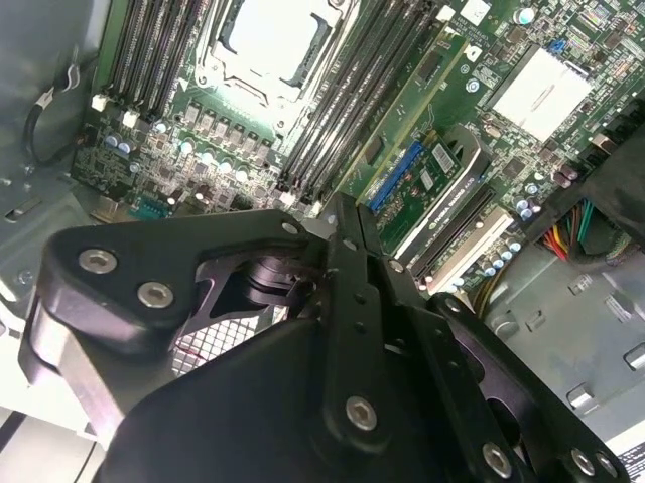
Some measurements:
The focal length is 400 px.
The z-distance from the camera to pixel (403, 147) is 0.272 m.
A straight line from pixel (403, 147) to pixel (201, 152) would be 0.140 m long.
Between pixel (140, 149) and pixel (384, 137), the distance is 0.170 m.
